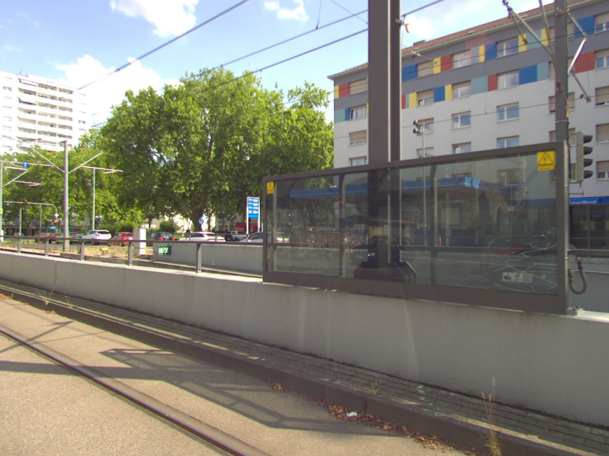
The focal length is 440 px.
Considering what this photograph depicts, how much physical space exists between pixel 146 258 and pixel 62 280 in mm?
13718

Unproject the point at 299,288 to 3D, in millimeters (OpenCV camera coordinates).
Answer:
(-167, 1903, 14200)

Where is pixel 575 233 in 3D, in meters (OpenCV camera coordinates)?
(1.85, 0.03, 3.01)

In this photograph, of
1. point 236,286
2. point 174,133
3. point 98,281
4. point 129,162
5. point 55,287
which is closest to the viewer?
point 98,281

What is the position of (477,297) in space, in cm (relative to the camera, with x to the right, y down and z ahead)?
(446, 173, 1134)

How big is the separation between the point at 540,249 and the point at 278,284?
12119mm

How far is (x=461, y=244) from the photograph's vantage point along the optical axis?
356 cm

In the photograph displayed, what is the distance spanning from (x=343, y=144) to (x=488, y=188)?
155 ft

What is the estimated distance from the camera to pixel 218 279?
17074 mm

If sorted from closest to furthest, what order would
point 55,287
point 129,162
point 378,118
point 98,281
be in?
point 378,118
point 98,281
point 55,287
point 129,162

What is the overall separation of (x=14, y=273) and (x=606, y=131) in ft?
128

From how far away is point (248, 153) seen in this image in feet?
204

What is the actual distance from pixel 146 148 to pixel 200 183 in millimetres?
7140

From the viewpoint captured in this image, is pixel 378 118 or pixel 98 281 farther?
pixel 98 281

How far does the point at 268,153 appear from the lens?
180 ft

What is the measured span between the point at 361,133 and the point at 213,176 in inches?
723

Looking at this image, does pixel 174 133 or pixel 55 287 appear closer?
pixel 55 287

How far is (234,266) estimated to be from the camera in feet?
57.8

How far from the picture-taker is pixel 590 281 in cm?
303

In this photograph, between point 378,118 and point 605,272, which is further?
point 605,272

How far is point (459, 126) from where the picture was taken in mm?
41182

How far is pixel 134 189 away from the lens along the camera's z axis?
153 feet

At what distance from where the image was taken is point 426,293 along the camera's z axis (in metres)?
12.2
